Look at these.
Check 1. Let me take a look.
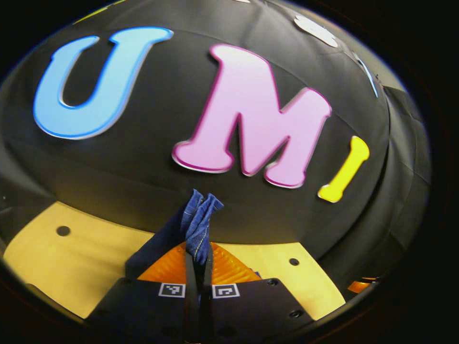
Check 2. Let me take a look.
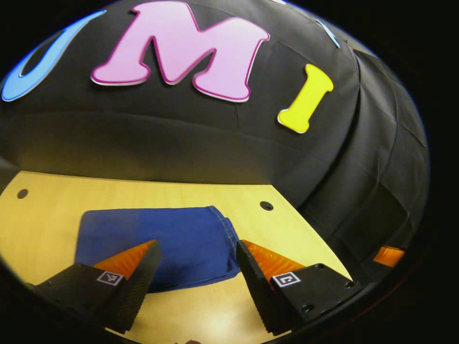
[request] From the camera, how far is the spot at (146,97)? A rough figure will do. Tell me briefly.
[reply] About 230 mm.
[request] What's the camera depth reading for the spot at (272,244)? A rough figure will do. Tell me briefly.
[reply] Roughly 403 mm from the viewpoint.
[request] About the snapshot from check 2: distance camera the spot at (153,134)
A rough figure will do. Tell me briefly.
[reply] The depth is 303 mm.
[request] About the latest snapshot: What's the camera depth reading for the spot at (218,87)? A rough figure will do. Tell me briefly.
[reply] Depth: 287 mm.
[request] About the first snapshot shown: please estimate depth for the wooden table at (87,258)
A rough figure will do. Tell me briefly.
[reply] I'd estimate 205 mm.
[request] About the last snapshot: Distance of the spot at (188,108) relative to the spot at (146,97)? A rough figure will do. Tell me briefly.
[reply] Looks like 96 mm.
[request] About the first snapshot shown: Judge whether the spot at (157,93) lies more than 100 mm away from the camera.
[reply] Yes
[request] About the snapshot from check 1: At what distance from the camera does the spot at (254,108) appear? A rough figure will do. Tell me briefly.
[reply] Looks like 277 mm.
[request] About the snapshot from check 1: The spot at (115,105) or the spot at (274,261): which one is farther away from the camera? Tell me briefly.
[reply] The spot at (274,261) lies farther out.
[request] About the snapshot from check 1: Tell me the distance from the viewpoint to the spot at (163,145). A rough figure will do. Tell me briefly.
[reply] I'd estimate 264 mm.
